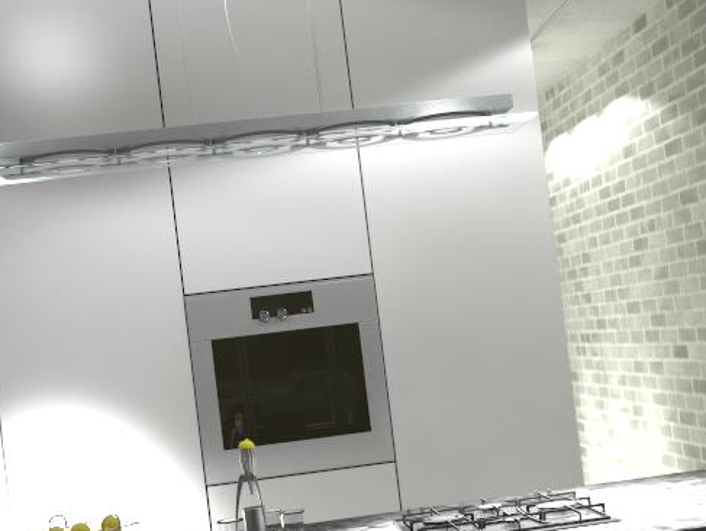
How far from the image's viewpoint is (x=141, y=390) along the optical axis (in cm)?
466

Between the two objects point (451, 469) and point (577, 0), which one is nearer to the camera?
point (451, 469)

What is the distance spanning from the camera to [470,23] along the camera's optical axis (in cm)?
487

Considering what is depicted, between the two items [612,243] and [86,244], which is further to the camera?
[612,243]

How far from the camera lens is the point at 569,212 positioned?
338 inches

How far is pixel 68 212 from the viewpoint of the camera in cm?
468

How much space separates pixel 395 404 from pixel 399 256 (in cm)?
55

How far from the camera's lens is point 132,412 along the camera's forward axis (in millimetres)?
4652

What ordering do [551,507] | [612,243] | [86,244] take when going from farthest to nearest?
[612,243] → [86,244] → [551,507]

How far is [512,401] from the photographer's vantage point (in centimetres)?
480

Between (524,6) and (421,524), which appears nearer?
(421,524)

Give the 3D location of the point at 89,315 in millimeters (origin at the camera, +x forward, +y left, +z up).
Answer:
(4662, 954, -182)

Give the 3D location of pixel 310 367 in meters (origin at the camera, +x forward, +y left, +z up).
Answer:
(4.72, 0.15, -0.38)

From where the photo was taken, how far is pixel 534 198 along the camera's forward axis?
4.85m

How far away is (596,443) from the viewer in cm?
852

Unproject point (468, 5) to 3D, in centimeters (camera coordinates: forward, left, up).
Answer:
(488, -44, 98)

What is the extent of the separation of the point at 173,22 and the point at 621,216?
11.8 ft

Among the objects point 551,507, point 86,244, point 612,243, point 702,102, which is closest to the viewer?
point 551,507

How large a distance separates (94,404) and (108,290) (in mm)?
411

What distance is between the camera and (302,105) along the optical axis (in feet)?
15.7

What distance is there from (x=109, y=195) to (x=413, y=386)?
1.32m

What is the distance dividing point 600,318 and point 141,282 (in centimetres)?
417

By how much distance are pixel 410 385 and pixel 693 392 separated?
2.44 metres
